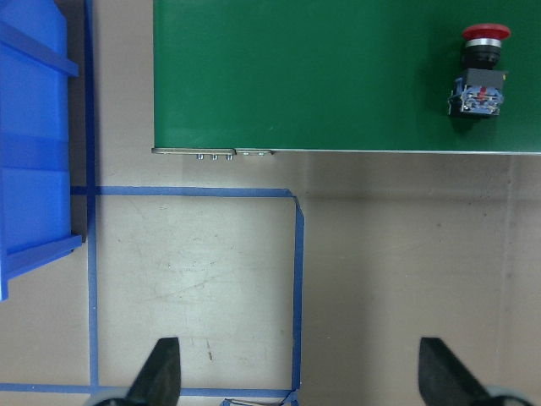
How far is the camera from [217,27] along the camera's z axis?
1.202 feet

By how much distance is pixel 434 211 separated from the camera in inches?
17.69

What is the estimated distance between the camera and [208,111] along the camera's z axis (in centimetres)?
37.1

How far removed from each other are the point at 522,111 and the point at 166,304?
0.42m

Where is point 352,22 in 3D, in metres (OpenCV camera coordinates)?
(0.074, -0.171, 0.367)

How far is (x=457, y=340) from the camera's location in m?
0.46

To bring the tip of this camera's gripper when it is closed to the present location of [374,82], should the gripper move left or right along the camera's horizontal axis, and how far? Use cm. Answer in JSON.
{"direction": "right", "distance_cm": 8.4}

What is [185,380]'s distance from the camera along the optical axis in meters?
0.47

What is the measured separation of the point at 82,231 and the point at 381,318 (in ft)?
1.19

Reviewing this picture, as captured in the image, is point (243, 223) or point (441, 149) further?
point (243, 223)

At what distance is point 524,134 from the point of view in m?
0.37

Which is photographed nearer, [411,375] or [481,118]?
[481,118]

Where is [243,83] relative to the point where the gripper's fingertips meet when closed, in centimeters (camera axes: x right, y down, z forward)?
(-4.0, -17.2, 21.0)

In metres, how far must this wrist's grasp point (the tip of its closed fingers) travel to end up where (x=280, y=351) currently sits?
0.32

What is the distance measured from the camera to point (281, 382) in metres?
0.47

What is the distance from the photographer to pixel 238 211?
45.0 cm

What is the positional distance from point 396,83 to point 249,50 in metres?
0.14

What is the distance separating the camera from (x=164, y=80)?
369mm

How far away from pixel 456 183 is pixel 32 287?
505mm

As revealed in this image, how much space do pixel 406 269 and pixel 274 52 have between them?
280 mm

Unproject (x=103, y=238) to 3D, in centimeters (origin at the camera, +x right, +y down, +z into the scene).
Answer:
(-19.5, 3.9, 45.2)

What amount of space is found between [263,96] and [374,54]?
111 mm

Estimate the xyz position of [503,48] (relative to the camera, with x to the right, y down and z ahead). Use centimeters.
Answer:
(21.8, -14.8, 36.9)

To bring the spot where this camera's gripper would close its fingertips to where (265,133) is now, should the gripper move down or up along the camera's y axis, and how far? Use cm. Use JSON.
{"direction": "up", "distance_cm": 12.5}

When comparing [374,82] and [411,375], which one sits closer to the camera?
[374,82]
